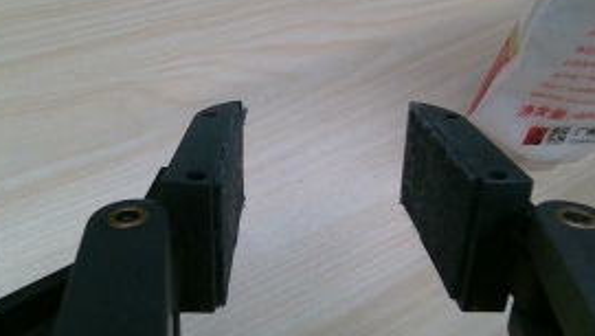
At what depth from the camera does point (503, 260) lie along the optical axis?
83 millimetres

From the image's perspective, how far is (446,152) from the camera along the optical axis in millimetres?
89

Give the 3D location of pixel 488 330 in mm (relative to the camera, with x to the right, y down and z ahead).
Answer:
(62, 53, 158)

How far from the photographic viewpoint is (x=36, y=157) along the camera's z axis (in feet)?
0.56

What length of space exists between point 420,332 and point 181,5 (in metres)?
0.18

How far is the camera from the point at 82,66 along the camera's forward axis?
198mm

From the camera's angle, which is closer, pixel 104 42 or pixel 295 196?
pixel 295 196

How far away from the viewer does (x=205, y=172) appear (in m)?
0.08

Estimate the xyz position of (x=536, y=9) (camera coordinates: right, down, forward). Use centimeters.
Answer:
(6.9, -4.6, 13.5)

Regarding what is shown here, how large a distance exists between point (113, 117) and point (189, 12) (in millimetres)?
72

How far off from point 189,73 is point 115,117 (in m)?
0.04

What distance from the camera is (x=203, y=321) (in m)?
0.15

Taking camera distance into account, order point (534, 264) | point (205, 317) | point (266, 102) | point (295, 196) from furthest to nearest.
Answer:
point (266, 102) > point (295, 196) > point (205, 317) > point (534, 264)

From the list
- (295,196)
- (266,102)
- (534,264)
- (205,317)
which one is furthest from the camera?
(266,102)

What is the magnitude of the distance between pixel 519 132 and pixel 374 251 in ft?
0.23

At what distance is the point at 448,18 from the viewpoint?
25.3cm

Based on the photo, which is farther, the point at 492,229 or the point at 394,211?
the point at 394,211

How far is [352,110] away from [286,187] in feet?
0.16

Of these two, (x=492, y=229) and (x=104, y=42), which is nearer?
(x=492, y=229)

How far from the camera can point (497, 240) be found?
0.08 meters

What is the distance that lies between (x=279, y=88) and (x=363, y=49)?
0.168 feet

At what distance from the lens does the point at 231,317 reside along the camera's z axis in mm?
150

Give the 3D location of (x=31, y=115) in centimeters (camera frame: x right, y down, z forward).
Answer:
(-10.2, -2.0, 18.1)
